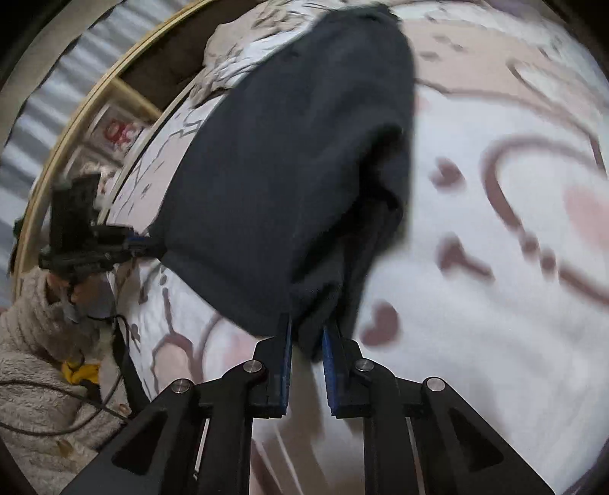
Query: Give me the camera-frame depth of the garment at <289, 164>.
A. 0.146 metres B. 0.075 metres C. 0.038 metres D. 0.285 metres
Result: A.
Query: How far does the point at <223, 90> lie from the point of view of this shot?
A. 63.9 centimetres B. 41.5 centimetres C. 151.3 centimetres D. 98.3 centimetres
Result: B.
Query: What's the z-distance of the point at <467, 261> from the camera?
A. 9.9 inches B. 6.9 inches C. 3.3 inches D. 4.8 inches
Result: C.
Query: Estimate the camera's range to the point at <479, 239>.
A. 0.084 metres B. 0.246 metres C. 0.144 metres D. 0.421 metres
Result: A.
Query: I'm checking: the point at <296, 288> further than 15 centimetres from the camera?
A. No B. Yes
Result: A.
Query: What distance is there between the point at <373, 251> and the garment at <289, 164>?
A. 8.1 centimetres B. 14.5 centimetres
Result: A.
